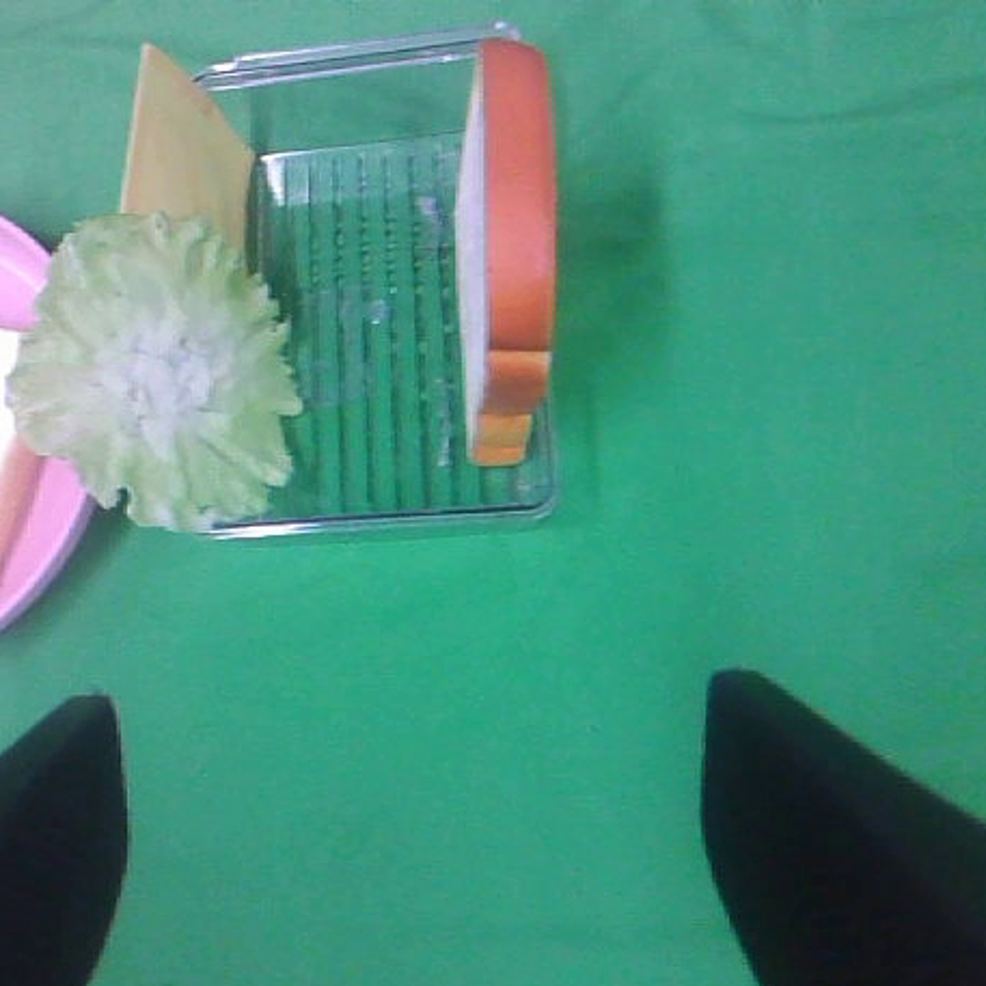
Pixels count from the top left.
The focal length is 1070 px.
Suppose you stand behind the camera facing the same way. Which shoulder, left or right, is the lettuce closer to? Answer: Left.
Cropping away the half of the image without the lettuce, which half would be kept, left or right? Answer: Left.
